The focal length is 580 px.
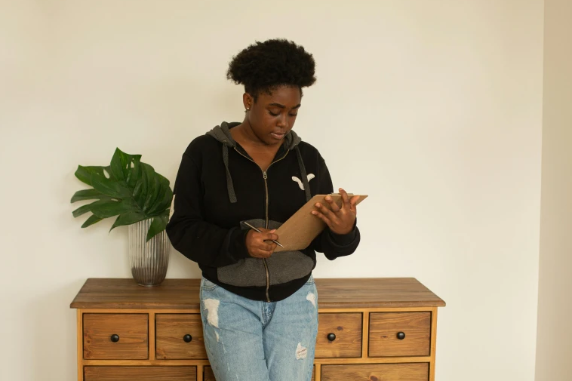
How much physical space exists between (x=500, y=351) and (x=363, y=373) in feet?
2.96

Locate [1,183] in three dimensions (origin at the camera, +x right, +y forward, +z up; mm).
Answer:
(-1261, 2563, 30)

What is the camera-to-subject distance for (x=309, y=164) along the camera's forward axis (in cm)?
205

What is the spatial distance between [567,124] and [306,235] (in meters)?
1.47

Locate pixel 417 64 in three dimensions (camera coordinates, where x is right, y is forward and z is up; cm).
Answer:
(62, 271, 59)

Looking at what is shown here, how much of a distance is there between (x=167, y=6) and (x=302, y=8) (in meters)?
0.61

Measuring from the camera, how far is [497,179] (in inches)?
110

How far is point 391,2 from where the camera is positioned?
106 inches

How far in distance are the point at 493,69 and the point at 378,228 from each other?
0.94 meters

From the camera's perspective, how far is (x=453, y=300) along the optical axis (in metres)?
2.81

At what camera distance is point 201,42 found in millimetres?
2611

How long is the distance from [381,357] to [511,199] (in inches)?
41.4

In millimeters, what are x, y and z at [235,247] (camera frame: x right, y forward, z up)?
(-156, 1801, -179)

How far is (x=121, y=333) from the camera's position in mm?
2242

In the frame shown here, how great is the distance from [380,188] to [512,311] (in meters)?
0.90

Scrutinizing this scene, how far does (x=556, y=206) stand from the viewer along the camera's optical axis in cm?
269

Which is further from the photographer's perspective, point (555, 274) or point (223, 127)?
point (555, 274)

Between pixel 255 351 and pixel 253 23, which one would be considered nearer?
pixel 255 351

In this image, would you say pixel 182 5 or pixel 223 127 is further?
pixel 182 5

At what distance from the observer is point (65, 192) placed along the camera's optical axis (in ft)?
8.54

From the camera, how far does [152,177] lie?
7.84 feet
